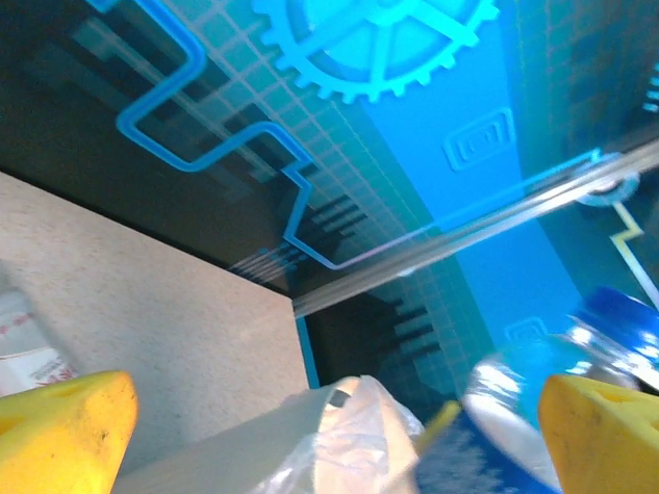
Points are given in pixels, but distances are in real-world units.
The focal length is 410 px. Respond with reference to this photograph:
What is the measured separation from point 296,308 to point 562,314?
598 millimetres

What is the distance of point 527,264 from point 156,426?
74.6 cm

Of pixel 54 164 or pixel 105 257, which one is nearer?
pixel 54 164

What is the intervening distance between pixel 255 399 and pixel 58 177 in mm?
476

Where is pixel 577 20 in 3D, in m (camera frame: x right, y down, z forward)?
(0.320, -0.293, 0.516)

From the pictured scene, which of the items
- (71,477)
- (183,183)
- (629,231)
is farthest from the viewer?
(629,231)

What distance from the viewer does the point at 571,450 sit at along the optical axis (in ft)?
0.270

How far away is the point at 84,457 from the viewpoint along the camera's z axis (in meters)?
0.077

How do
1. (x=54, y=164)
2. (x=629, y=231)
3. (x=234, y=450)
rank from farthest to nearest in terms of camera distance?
(x=629, y=231) > (x=54, y=164) > (x=234, y=450)

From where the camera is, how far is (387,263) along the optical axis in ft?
3.208

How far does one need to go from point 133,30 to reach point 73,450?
0.431m

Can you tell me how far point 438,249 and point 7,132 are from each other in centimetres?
79.8

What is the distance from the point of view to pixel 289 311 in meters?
0.990

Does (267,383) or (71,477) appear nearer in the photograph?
(71,477)

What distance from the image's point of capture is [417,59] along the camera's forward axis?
1.678 ft

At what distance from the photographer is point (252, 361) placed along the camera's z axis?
772mm

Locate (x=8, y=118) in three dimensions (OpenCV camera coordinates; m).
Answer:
(-0.347, -0.140, 0.435)

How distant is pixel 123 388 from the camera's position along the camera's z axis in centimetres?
9.0

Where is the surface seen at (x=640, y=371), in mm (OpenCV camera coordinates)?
(143, 57, 184)

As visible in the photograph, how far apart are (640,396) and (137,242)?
66.7 centimetres

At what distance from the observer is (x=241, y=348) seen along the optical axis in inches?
29.79

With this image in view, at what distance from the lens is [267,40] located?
43.9cm

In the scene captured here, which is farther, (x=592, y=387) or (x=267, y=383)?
(x=267, y=383)
